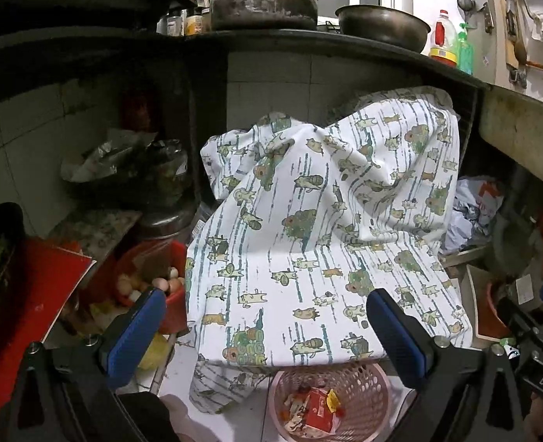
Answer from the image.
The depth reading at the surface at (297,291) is seventeen inches.
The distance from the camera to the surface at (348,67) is twenty-six inches.
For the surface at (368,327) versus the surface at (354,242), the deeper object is the surface at (354,242).
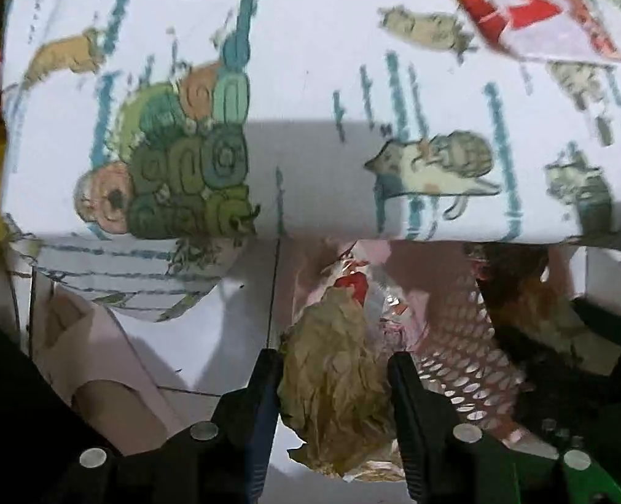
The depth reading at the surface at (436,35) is five inches.
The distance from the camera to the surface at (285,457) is seventeen inches.
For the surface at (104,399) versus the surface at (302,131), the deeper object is the surface at (104,399).
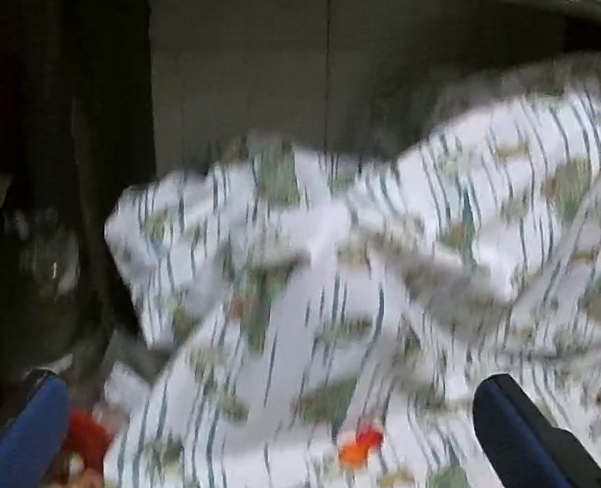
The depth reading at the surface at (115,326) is twenty-five inches.
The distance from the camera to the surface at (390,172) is twenty inches.
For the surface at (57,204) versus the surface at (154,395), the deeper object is the surface at (57,204).
